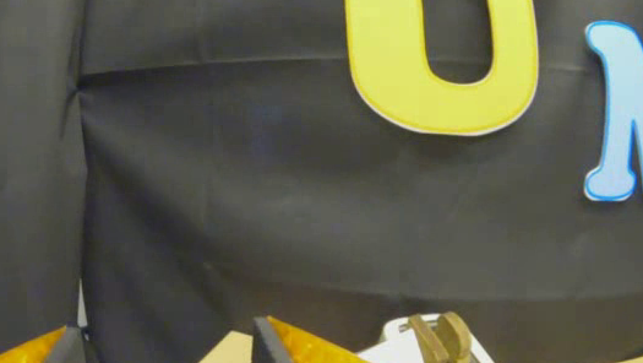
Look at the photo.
Estimate how far from the lens the point at (58, 239) is. Don't use digits.
Answer:
Sixty centimetres.
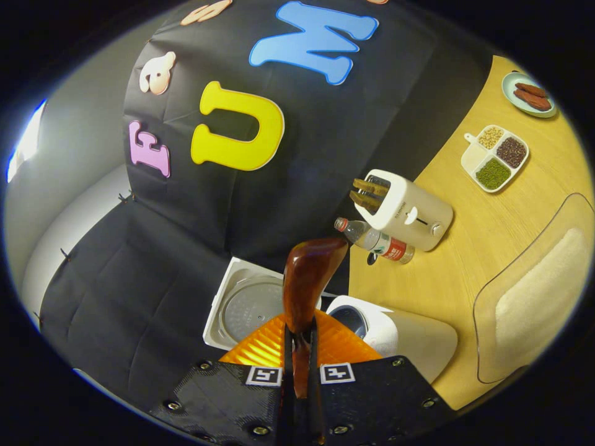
Estimate how far from the lens the wooden spoon at (306, 282) is. Don't use digits.
Answer:
Nine centimetres.
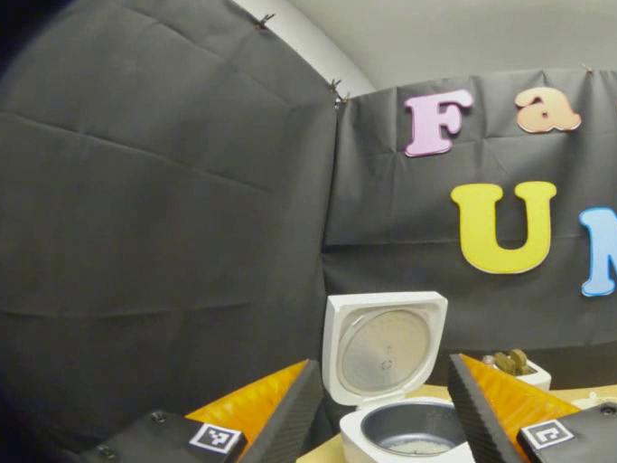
Estimate how far from the lens the point at (306, 320) is. Don't use digits.
Answer:
One hundred eleven centimetres.
